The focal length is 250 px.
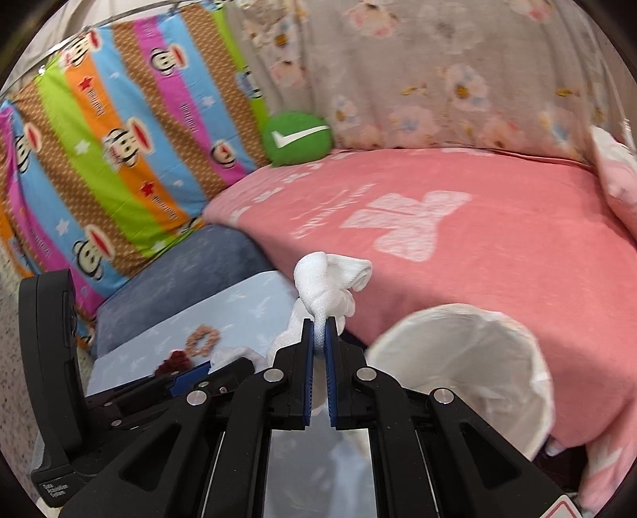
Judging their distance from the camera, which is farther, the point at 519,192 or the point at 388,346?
the point at 519,192

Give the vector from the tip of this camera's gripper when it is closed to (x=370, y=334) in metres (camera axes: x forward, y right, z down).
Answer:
(0.377, 0.106, 0.104)

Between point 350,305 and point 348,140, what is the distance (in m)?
1.136

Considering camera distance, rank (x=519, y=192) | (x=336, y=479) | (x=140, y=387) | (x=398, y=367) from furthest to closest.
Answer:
(x=519, y=192), (x=398, y=367), (x=336, y=479), (x=140, y=387)

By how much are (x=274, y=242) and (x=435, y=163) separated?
0.558 meters

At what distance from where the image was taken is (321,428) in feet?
0.826

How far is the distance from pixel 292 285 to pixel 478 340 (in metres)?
0.376

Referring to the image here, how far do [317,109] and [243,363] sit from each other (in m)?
1.271

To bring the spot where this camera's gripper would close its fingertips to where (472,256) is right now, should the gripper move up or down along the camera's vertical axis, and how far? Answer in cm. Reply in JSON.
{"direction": "up", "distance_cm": 5.5}

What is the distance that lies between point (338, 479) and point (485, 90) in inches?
38.78

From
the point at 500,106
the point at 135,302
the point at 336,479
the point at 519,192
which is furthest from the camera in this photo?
the point at 135,302

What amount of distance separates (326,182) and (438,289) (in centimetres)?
58.6

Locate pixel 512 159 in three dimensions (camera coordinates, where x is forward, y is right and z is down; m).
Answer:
(0.552, 0.617, -0.346)

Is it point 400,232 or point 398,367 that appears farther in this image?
point 400,232

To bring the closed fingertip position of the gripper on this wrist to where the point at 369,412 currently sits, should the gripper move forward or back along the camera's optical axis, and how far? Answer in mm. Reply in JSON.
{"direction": "back", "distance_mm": 64}

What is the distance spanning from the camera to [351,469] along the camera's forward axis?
0.201 m

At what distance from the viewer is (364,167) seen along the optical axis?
0.812m

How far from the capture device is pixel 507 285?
278 millimetres

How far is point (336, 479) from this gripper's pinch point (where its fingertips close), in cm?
20.6

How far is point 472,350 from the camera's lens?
1.038ft

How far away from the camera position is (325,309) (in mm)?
126

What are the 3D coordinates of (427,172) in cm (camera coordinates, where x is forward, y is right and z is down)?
(62.9, 31.0, -27.6)

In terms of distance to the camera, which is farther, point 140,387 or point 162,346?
point 162,346

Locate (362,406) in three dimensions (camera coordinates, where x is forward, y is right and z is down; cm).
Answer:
(6.8, 1.3, 4.3)

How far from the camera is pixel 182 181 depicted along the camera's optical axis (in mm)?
906

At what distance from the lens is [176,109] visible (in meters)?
0.754

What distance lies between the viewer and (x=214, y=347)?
41.1cm
